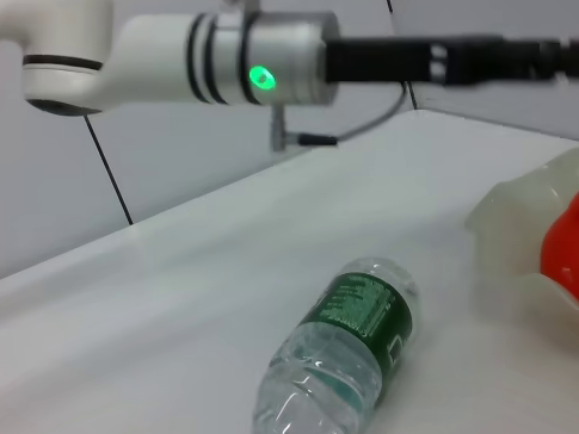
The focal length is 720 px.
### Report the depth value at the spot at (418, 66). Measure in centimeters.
roughly 41 centimetres

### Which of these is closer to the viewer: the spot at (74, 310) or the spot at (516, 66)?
the spot at (516, 66)

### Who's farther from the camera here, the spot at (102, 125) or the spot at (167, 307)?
the spot at (102, 125)

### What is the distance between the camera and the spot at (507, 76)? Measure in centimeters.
roughly 40 centimetres

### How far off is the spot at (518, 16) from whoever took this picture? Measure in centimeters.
roughly 69 centimetres

